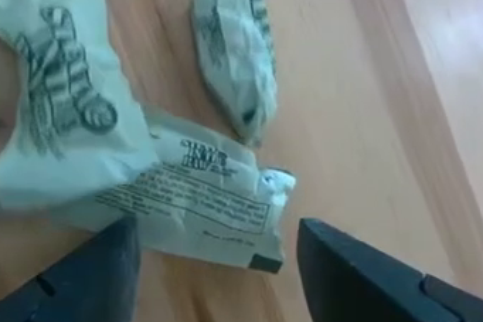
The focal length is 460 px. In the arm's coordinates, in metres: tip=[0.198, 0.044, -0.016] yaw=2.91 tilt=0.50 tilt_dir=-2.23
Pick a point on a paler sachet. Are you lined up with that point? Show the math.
Paler sachet: pixel (203, 202)
Going straight down, the gripper lands at: (227, 243)
Offset right in the image ≈ -0.007 m
Offset up in the image ≈ 0.010 m
Image right, in the arm's axes = (cos(yaw), sin(yaw)) = (cos(2.91), sin(2.91)) = (-0.973, 0.230)
Image up, in the arm's axes = (-sin(yaw), cos(yaw)) = (-0.230, -0.973)
Move = offset right * image right + offset up * image up = -0.007 * (-0.973, 0.230) + 0.010 * (-0.230, -0.973) = (0.005, -0.011) m
Target = tip + move = (0.198, 0.044) + (0.005, -0.011) = (0.203, 0.033) m
Length of the move = sqrt(0.005^2 + (-0.011)^2) = 0.012 m
Lined up (within 0.02 m)? 0.012 < 0.02, so yes
